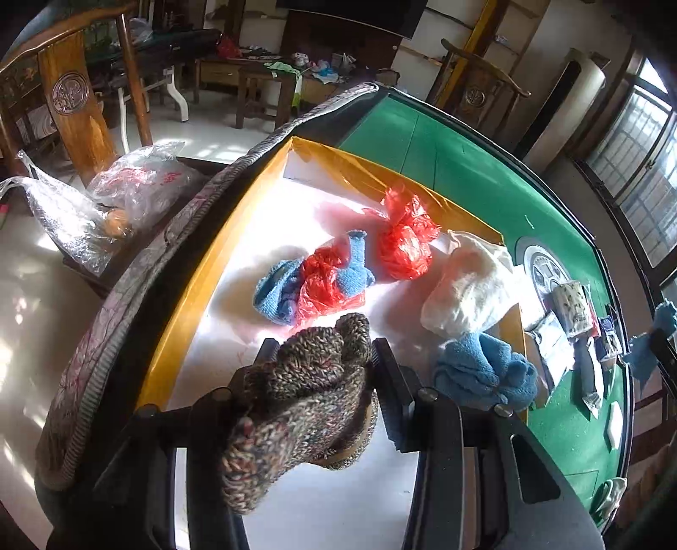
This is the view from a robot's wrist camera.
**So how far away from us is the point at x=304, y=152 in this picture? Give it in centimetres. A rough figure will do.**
20 centimetres

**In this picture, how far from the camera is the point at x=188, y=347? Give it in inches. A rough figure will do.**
5 inches

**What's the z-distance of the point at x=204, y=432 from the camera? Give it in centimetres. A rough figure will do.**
6 centimetres

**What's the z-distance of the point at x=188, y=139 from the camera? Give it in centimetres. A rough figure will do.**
136 centimetres

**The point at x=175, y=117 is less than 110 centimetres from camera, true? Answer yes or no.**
no

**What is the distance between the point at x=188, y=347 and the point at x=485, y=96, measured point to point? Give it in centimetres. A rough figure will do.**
127 centimetres

